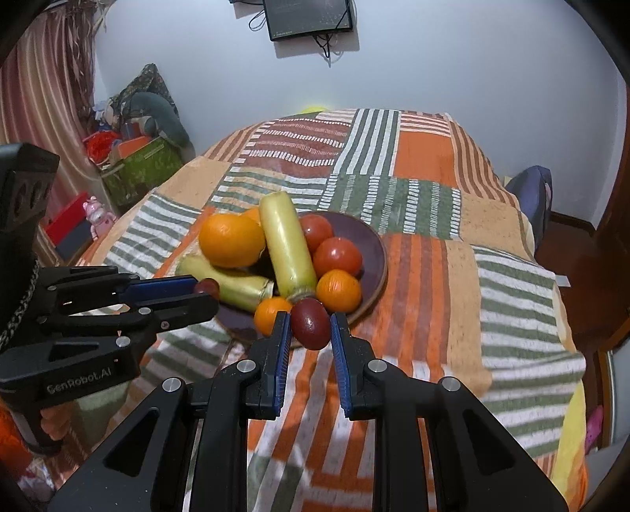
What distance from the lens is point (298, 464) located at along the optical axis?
12.2 cm

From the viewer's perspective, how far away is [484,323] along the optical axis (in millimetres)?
176

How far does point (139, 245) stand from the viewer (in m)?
0.339

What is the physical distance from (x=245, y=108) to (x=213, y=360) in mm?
1383

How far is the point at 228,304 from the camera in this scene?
0.230m

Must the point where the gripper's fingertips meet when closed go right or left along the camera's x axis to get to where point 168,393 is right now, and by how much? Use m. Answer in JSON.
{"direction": "left", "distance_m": 0.045}

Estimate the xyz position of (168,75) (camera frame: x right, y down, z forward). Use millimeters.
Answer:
(-889, -1189, 1016)

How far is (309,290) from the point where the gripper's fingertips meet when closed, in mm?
78

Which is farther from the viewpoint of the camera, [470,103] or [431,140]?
[470,103]

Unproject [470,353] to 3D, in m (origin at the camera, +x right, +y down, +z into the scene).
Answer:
(0.136, 0.077, 0.160)

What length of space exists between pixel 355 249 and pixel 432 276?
0.285 feet

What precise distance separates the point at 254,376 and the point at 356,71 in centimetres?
127.5

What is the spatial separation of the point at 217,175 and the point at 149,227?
166 mm

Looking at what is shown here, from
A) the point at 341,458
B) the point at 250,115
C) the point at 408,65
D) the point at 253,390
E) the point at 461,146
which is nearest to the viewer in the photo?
the point at 253,390

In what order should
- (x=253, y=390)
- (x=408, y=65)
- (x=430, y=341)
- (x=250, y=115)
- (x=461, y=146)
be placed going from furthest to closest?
(x=250, y=115), (x=408, y=65), (x=461, y=146), (x=430, y=341), (x=253, y=390)

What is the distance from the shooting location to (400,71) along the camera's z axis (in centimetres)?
82.7

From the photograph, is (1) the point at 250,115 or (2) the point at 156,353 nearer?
(2) the point at 156,353

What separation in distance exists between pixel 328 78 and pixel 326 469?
4.386 ft

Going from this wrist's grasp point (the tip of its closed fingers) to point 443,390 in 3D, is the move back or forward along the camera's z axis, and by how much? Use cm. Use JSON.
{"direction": "back", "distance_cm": 6.9}

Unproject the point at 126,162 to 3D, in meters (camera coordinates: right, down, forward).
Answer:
(-1.050, -0.568, 1.031)

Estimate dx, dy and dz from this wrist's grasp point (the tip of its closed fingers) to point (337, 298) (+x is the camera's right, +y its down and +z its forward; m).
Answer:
(0.022, -0.007, 0.061)

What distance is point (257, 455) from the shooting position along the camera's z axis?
5.04 inches

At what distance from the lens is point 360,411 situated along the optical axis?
2.53 inches

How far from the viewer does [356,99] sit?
3.286ft

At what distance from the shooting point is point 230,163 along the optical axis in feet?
1.470

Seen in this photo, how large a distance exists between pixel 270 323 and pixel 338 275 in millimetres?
66

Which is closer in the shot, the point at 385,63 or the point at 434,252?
the point at 434,252
